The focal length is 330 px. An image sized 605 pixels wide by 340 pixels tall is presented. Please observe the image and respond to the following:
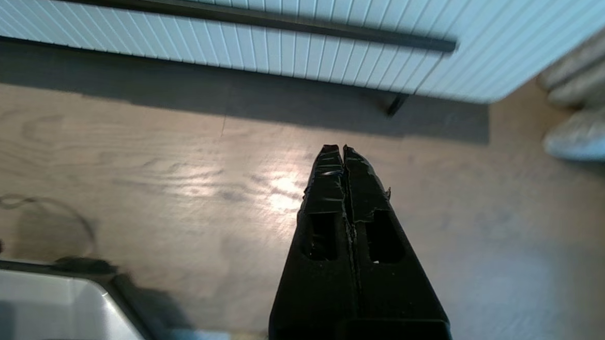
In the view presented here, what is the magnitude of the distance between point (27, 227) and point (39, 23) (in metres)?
0.349

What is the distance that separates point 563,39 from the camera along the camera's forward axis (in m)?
0.403

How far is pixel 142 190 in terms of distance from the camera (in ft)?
2.051

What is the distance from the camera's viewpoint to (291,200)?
24.92 inches

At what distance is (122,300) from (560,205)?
77.5 centimetres

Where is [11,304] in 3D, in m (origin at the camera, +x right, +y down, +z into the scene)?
(-0.302, 0.140, 0.345)

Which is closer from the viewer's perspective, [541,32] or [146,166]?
[541,32]

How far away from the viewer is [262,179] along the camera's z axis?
2.100ft

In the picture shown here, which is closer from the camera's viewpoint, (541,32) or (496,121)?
(541,32)

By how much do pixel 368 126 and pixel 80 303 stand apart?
0.541 m

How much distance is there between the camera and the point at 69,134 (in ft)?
2.109

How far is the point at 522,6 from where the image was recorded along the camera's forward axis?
1.189 ft

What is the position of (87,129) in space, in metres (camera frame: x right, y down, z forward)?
(-0.416, -0.077, 0.647)

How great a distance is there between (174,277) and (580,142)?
2.614 ft

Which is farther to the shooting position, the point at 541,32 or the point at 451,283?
the point at 451,283

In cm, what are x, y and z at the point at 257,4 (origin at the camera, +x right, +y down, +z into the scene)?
(-5.5, -20.2, 40.8)

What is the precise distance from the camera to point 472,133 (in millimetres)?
680

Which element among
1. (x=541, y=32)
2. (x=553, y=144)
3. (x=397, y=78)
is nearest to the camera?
(x=541, y=32)

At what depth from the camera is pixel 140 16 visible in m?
0.456

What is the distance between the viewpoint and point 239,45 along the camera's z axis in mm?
502

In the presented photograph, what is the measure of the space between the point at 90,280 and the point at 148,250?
25.2 cm

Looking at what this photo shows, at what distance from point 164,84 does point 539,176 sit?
0.785 meters

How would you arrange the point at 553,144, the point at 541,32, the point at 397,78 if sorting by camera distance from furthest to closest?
the point at 553,144 > the point at 397,78 > the point at 541,32
